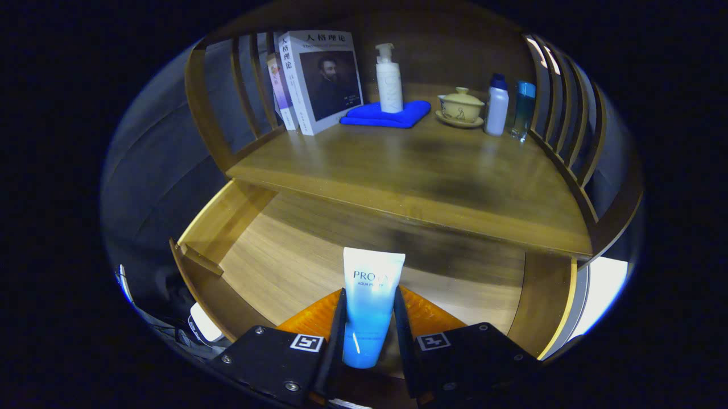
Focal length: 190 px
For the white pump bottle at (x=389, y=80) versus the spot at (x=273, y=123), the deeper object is the spot at (x=273, y=123).
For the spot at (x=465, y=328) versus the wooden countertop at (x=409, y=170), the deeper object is the wooden countertop at (x=409, y=170).
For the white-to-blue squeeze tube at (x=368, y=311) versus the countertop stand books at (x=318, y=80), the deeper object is the countertop stand books.
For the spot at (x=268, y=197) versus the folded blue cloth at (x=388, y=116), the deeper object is the spot at (x=268, y=197).
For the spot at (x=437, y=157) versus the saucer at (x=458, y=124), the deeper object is the saucer at (x=458, y=124).
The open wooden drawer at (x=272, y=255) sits 27 cm from the camera.
